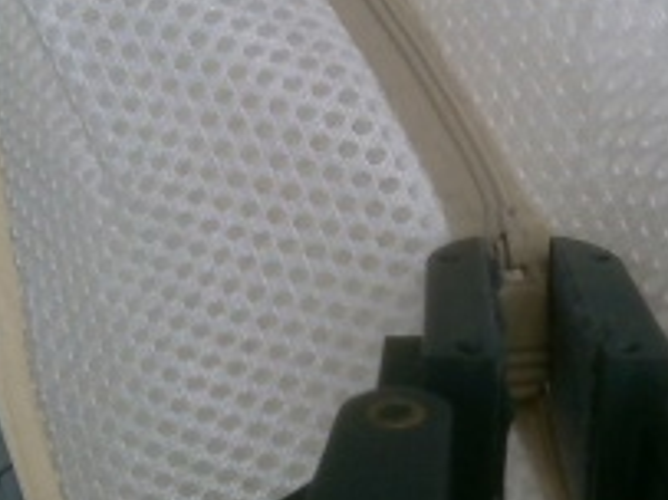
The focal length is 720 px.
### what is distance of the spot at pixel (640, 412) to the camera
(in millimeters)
Roughly 68 millimeters.

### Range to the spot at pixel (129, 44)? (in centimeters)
That's 10.0 centimeters.

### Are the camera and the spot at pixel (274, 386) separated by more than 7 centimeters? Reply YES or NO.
YES

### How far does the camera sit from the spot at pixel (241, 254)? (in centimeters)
It's roughly 9.5 centimeters from the lens.

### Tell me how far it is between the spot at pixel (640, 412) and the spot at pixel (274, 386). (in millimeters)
The distance is about 45 millimeters.

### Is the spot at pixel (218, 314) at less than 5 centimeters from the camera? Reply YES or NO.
NO

